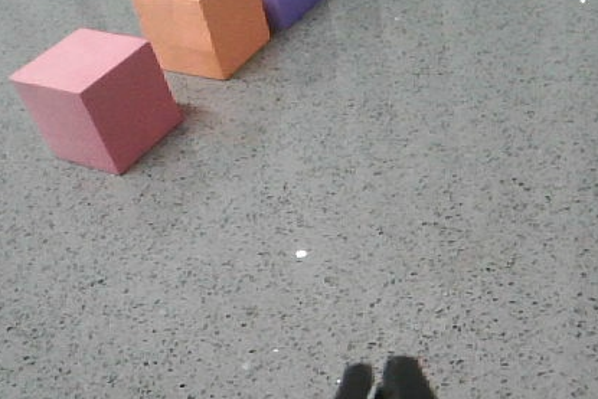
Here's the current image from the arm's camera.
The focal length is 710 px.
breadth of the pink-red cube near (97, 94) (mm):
83
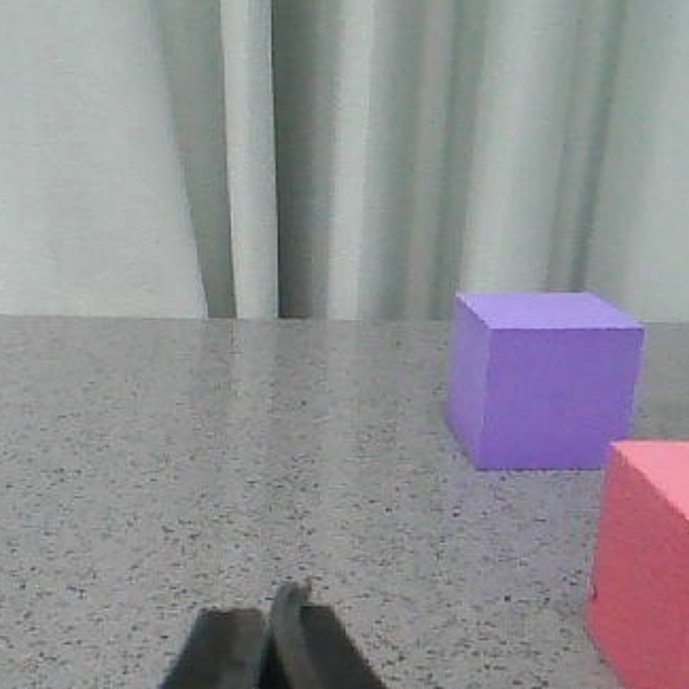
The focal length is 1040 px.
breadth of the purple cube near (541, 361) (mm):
80
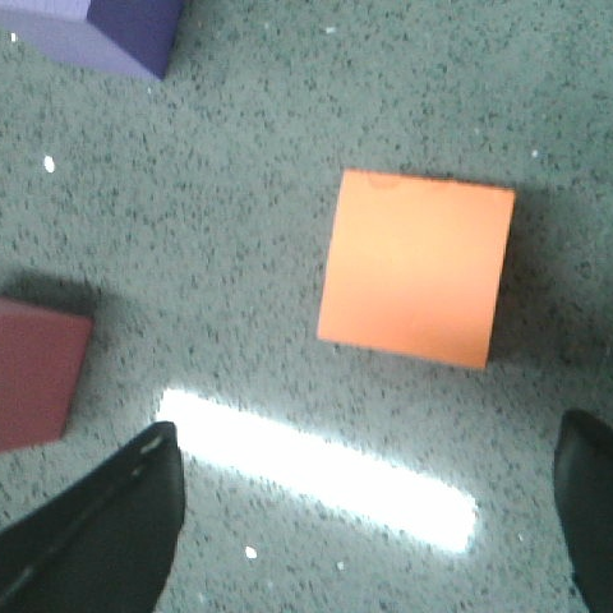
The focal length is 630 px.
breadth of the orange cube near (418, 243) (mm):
58
